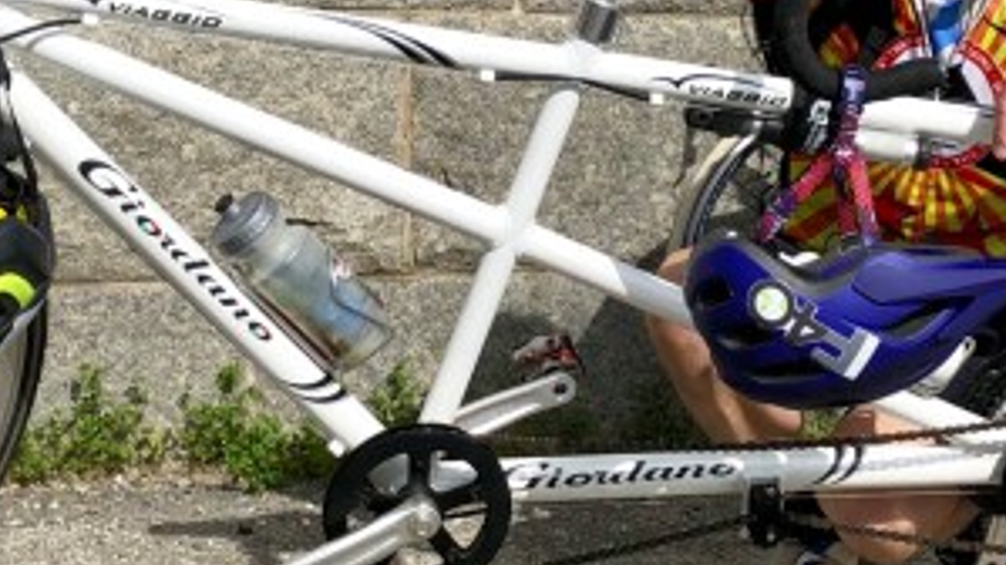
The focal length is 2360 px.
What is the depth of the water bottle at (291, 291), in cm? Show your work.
Edge pixels: (222, 198), (377, 352)
Physical size: about 29.8 cm
Apparent size = sqrt((377 - 222)^2 + (352 - 198)^2) = 218 px
Distance from the camera = focal length * physical size / apparent size = 2360 * 29.8 / 218 = 322.6 cm
